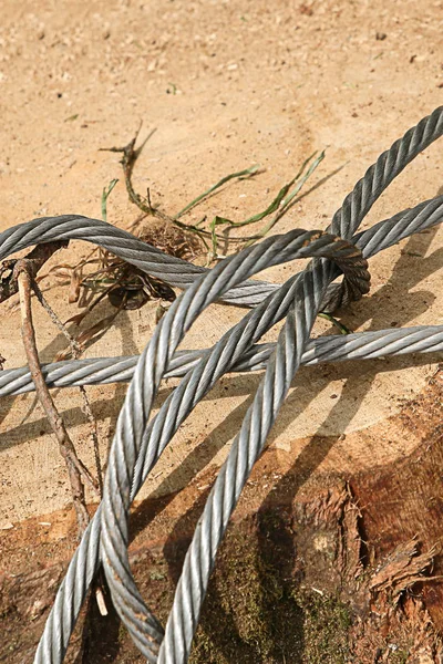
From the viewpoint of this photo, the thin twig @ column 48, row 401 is 750 mm away.
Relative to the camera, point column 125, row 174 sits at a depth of 1031 mm.
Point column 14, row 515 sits 750 mm from the camera.
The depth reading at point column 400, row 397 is 795 mm.
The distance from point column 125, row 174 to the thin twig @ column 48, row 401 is 332 mm.
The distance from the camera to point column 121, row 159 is 1074 mm.
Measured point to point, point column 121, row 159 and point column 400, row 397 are 395 mm apart.
